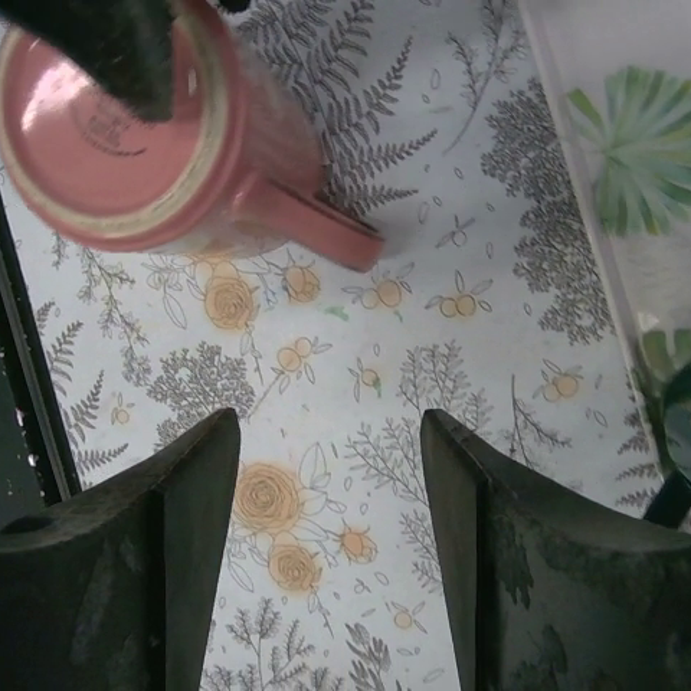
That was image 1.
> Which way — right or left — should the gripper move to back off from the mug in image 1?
right
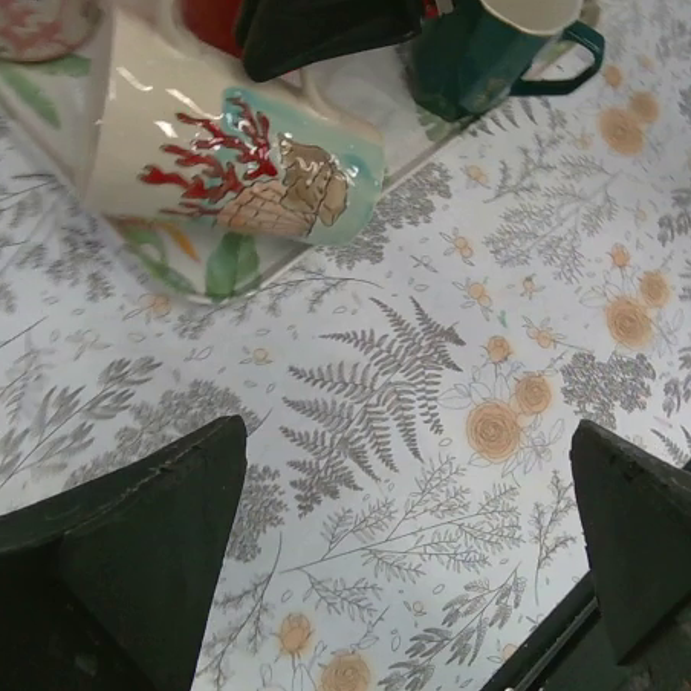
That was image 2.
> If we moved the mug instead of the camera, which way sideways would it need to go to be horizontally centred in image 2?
left
